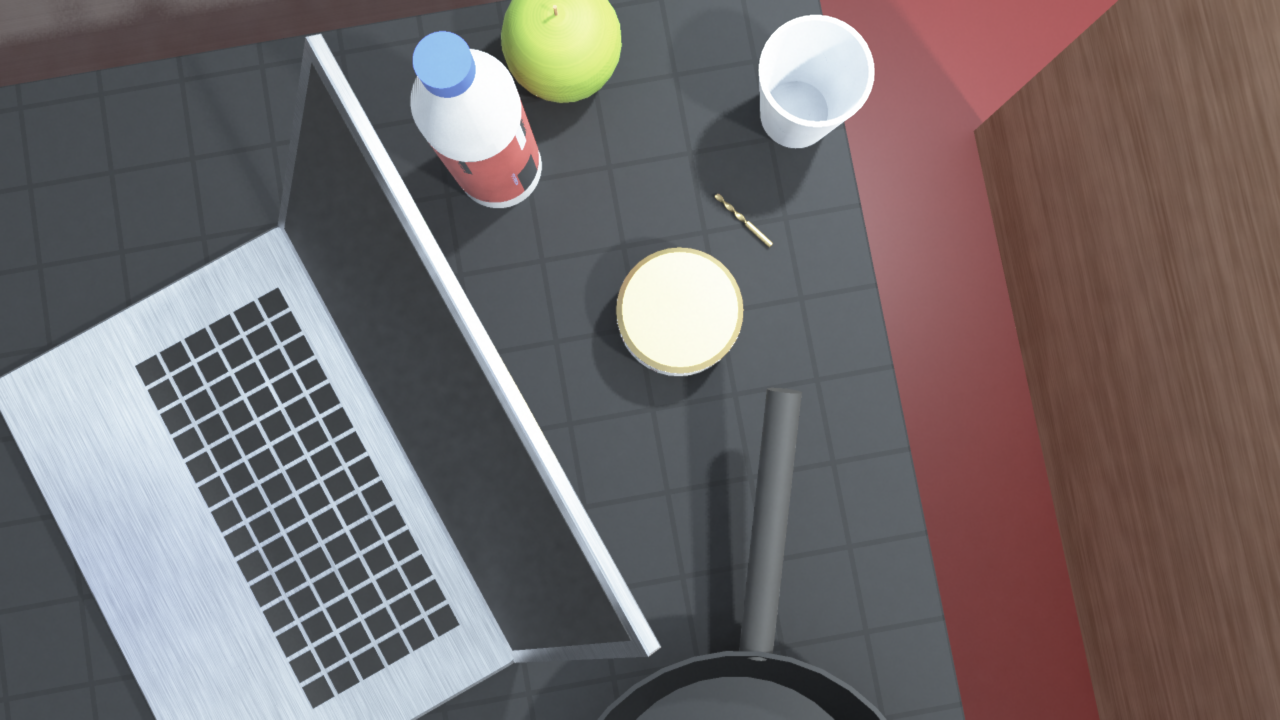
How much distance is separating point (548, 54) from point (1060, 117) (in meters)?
0.709

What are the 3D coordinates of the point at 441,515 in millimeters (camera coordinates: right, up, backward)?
(-132, -103, -585)

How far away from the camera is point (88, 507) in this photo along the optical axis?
1.963 ft

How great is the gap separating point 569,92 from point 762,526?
311mm

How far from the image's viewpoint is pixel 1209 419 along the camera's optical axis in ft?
2.771

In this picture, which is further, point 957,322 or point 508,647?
point 957,322

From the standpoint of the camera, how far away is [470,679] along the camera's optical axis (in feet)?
1.932

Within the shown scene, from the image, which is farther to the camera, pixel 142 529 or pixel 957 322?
pixel 957 322

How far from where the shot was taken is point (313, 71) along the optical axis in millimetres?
444

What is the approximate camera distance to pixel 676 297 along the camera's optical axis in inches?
23.10

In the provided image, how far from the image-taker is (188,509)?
598 millimetres

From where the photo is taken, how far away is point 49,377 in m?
0.606

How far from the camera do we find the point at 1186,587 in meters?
0.931

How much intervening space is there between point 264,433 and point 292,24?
63.4 cm

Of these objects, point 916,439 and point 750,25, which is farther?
point 916,439

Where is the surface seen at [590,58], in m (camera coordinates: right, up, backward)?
(-0.032, 0.196, -0.572)

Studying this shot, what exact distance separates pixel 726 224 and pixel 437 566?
1.016ft

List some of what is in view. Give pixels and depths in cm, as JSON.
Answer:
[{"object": "cup", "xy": [812, 79], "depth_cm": 62.4}, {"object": "bottle", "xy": [474, 120], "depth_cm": 48.4}]
